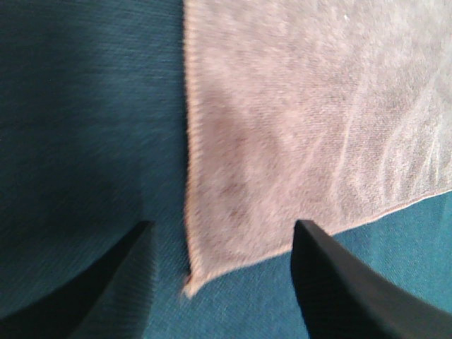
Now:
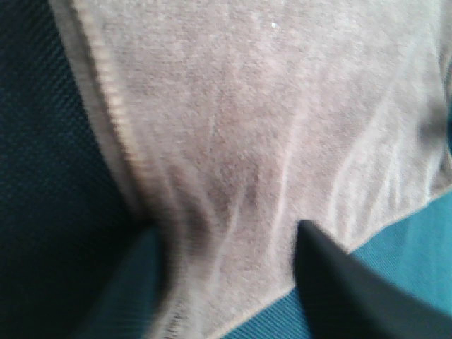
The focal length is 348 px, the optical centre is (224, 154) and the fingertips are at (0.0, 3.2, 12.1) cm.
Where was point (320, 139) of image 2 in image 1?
[375, 111]
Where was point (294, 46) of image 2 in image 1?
[359, 34]
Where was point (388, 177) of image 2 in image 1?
[430, 155]
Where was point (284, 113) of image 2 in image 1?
[351, 82]
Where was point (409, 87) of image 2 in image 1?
[449, 80]
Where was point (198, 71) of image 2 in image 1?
[295, 43]
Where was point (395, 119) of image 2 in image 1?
[437, 106]
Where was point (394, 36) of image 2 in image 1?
[438, 35]
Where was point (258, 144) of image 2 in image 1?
[331, 103]
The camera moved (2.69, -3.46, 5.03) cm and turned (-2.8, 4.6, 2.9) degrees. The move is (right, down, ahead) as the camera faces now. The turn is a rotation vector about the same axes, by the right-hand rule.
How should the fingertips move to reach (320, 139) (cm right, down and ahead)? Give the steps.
In image 1: (375, 111)
Lens distortion: small
With the camera's turn undone = (375, 111) rotated by (2.8, -4.6, -2.9) degrees = (341, 88)
Shift in y = 88 - 139 = -51 px
Pixels from centre = 88 - 154 = -66 px
Depth = (focal length × move down - pixels from centre × move ahead) / shift = (348 × (-3.46) - (-66) × 5.03) / (-51) = (-1204.08 - (-331.98)) / (-51) = -872.1 / (-51) = 17.1 cm
Right of the camera = (x - centre x) × depth / focal length = (320 - 224) × 17.1 / 348 = 4.7 cm
Down from the camera = (y - centre y) × depth / focal length = (139 - 154) × 17.1 / 348 = -0.7 cm
From the fingertips = (right, down, depth) - fingertips = (4.7, -0.7, 17.1) - (0.0, 3.2, 12.1) = (4.7, -3.9, 5.0) cm
Between the fingers? no
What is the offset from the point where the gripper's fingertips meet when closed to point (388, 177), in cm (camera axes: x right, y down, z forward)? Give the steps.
In image 1: (430, 155)
Lens distortion: small
With the camera's turn undone = (430, 155) rotated by (2.8, -4.6, -2.9) degrees = (394, 129)
Shift in y = 129 - 177 = -48 px
Pixels from centre = 129 - 154 = -25 px
Depth = (focal length × move down - pixels from centre × move ahead) / shift = (348 × (-3.46) - (-25) × 5.03) / (-48) = (-1204.08 - (-125.75)) / (-48) = -1078.33 / (-48) = 22.5 cm
Right of the camera = (x - centre x) × depth / focal length = (388 - 224) × 22.5 / 348 = 10.6 cm
Down from the camera = (y - centre y) × depth / focal length = (177 - 154) × 22.5 / 348 = 1.5 cm
From the fingertips = (right, down, depth) - fingertips = (10.6, 1.5, 22.5) - (0.0, 3.2, 12.1) = (10.6, -1.7, 10.4) cm
Between the fingers? no
